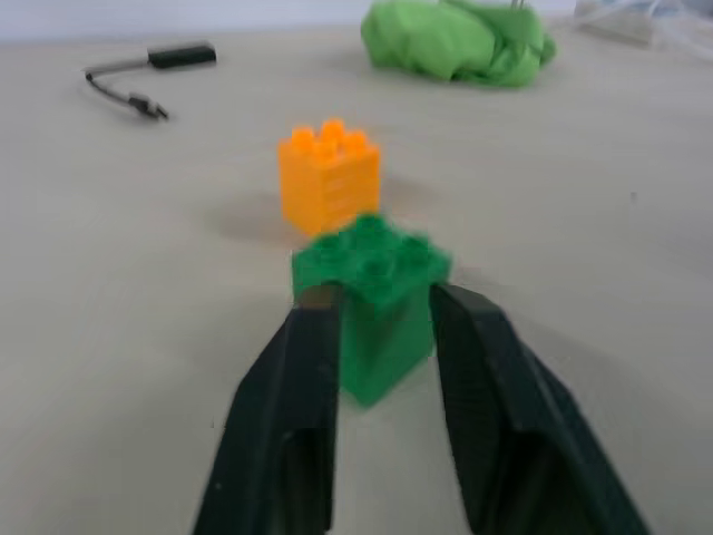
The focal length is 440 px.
Prompt: When you look at this picture and think about how far things are from the camera, which would you say is nearer, point <319, 251> or the orange cube at <329, 180>?
Response: point <319, 251>

Prompt: Depth of the green cube at <373, 301> from the viewer? (in m)
Response: about 0.105 metres

Prompt: How far do you reckon point <224, 240> is from point <199, 234>? (in m)
Response: about 0.013 metres

Prompt: How far into the scene is point <379, 67>, counting from the camera? (in m)
Response: about 0.452 metres

